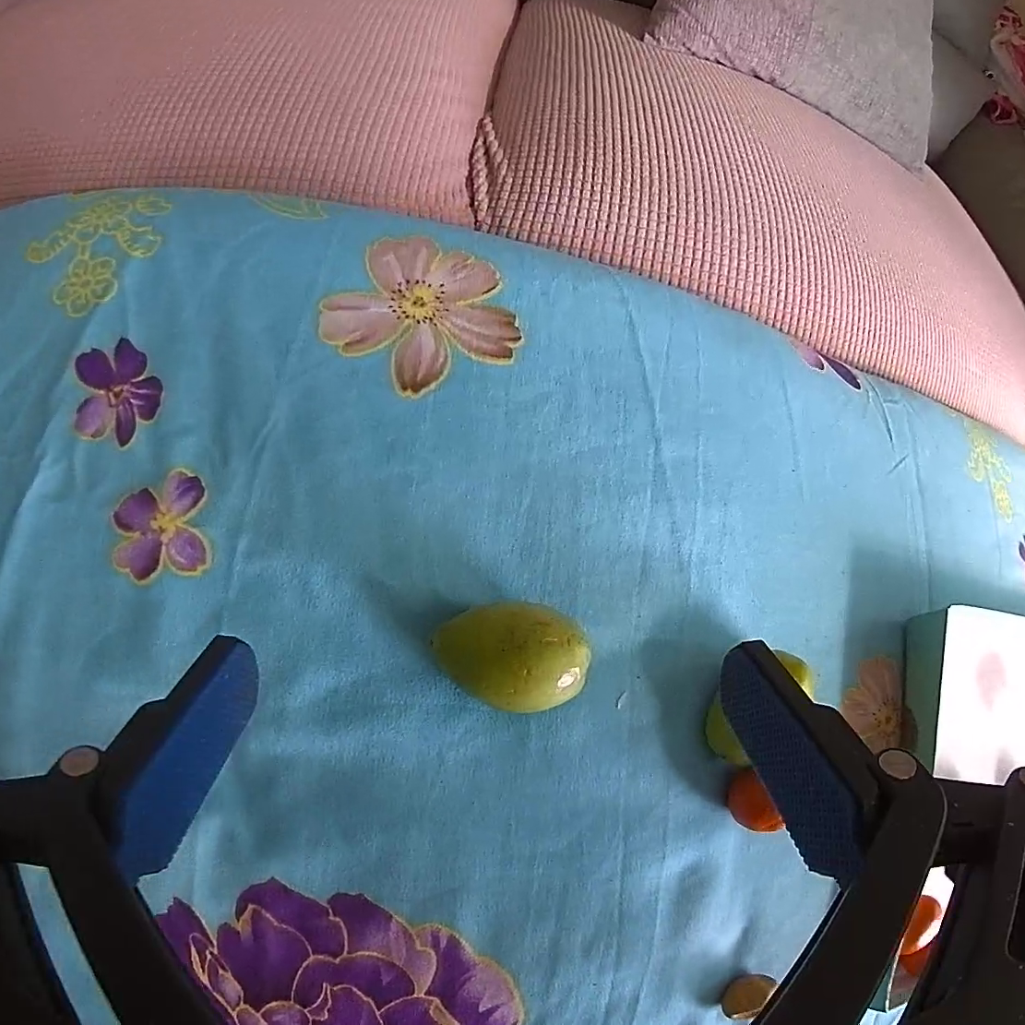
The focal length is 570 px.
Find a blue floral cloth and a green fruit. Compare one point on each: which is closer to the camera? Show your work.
Blue floral cloth: at (150, 423), depth ≈ 19.6 cm
Green fruit: at (519, 656), depth ≈ 17.6 cm
Comparison: 17.6 < 19.6
Answer: green fruit
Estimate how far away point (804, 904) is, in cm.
17.8
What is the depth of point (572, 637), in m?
0.183
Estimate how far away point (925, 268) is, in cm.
39.1
